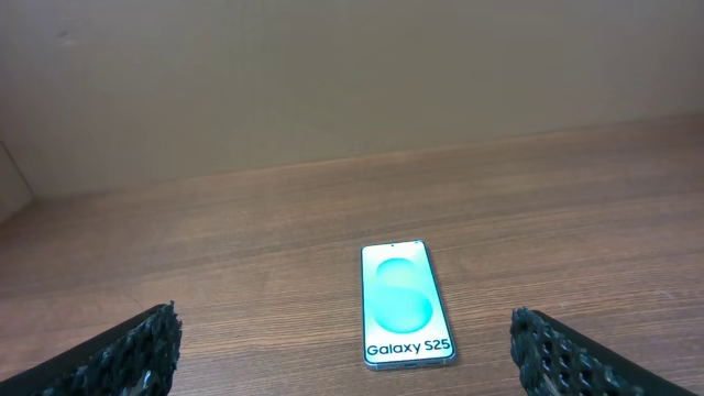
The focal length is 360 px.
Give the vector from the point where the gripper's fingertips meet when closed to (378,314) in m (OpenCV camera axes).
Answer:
(0.023, 0.066, 0.213)

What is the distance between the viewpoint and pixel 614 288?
0.31 m

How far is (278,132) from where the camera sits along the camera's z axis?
1.954 ft

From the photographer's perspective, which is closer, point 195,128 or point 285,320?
point 285,320

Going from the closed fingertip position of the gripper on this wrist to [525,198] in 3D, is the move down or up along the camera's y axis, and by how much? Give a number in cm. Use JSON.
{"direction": "up", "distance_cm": 3.5}

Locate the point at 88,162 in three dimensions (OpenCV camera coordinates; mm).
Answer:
(-450, -63, 600)

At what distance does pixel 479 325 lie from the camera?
292 mm

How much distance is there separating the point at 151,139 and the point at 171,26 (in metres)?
0.18

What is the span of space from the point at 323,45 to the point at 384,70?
0.10m

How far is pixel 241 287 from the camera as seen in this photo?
363mm

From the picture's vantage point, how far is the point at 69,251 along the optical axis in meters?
0.46

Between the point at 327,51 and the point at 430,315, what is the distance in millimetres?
413

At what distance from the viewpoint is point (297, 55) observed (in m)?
0.54

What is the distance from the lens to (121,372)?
0.07m

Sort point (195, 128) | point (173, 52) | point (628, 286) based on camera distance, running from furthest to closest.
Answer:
point (195, 128) → point (173, 52) → point (628, 286)

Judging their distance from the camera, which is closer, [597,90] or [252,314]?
[252,314]

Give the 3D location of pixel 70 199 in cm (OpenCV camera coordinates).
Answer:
(-47.9, 0.1, 59.9)

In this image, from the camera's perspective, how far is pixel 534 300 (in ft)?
1.01

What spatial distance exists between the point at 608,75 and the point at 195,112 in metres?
0.68

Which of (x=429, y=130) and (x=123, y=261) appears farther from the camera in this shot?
(x=429, y=130)

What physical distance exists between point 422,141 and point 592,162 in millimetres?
254

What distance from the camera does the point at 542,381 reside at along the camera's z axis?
8.5 centimetres

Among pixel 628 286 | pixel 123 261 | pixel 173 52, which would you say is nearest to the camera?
pixel 628 286

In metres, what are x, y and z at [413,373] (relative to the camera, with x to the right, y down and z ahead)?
(0.044, 0.129, 0.262)

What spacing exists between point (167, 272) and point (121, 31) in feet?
1.19

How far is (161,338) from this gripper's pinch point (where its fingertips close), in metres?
0.05

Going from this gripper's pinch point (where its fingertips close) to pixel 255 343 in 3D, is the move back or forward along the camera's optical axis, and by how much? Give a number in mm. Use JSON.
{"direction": "forward", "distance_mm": 205}
